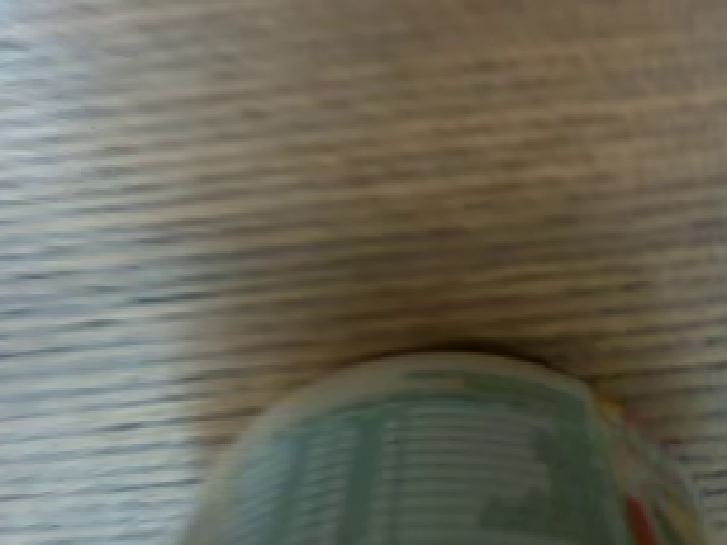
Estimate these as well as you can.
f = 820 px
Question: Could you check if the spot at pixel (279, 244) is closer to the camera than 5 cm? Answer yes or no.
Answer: No.

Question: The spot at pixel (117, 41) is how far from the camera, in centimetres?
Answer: I'd say 9.3 cm.

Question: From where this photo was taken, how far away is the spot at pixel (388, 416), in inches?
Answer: The depth is 3.5 in.

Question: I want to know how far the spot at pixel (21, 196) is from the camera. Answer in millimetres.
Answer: I'd say 100 mm.

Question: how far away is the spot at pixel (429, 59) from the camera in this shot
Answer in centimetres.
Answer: Roughly 9.0 cm from the viewpoint.

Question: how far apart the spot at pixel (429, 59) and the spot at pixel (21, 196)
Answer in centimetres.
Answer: ~5.0 cm

